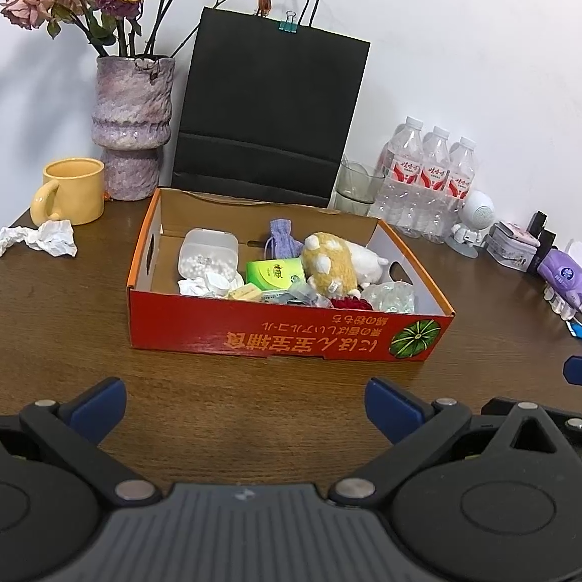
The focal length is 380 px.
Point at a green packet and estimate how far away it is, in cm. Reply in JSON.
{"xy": [273, 273], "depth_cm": 42.9}
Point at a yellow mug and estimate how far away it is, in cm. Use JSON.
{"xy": [70, 197], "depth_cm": 48.0}
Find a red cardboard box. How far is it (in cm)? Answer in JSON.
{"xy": [288, 336], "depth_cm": 34.5}
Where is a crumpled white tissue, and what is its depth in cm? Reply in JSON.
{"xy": [39, 238], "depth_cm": 44.3}
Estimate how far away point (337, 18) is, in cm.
50.9
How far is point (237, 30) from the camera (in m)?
0.45
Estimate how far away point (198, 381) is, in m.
0.33
